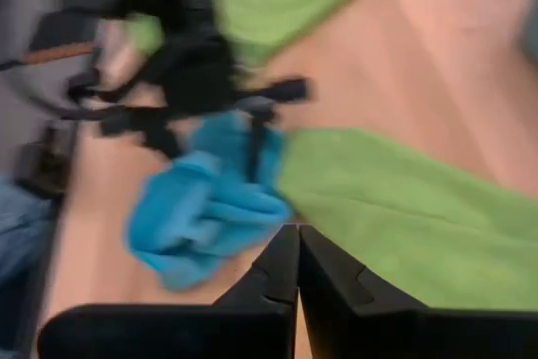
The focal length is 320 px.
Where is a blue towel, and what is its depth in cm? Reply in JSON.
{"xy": [204, 214], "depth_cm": 26.3}
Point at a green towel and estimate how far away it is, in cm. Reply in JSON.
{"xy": [461, 240], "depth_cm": 25.1}
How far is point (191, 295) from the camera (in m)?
0.260
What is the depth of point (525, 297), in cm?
22.5
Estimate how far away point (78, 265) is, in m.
0.296
